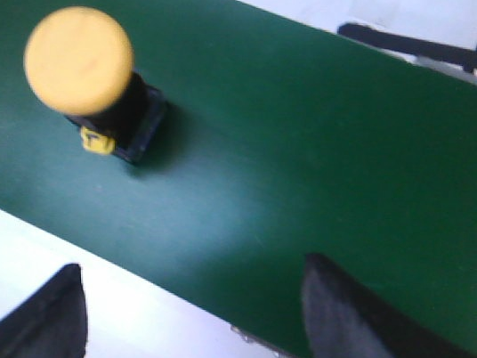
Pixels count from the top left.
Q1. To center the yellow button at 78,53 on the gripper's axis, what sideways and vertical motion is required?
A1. left by 1.5 inches / up by 2.3 inches

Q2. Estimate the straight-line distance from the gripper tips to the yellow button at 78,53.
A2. 3.2 inches

